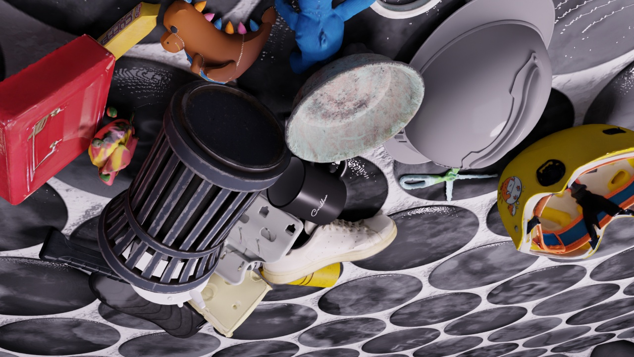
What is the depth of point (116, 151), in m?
0.493
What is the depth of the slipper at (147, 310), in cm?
87.6
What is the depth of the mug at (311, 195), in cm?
64.6
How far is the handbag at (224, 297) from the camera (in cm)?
80.9
